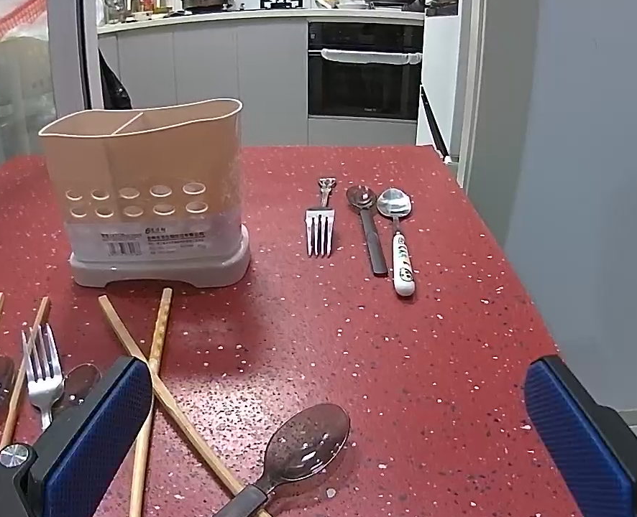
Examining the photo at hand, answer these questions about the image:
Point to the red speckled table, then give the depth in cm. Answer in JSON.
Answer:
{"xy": [456, 334], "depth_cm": 28.3}

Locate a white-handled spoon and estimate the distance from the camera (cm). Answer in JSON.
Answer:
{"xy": [399, 240], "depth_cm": 37.0}

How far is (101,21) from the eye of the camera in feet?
6.64

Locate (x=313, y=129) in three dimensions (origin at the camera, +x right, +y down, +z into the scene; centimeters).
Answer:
(-2.8, -60.8, 203.1)

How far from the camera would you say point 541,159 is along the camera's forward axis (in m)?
0.51

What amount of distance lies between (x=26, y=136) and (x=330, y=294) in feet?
2.78

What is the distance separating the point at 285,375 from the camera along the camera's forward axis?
0.26m

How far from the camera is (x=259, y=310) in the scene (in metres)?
0.31

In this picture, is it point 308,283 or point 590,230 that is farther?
point 590,230

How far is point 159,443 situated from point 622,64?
2.036 feet

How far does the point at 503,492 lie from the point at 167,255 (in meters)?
0.27

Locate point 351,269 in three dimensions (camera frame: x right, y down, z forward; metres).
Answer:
(0.027, 0.009, 0.354)

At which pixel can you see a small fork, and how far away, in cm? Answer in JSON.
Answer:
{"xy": [321, 222], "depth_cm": 39.0}

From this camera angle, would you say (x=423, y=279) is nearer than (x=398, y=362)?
No

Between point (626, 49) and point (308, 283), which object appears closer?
point (308, 283)

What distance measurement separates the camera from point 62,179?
0.932 feet

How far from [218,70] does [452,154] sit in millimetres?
1627

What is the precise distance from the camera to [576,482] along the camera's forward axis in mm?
75

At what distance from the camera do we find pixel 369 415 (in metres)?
0.23

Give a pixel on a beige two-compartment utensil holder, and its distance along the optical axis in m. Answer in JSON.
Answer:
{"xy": [154, 190], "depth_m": 0.291}

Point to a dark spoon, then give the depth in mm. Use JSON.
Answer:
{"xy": [277, 470], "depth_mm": 184}

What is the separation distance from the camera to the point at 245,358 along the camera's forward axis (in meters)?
0.27
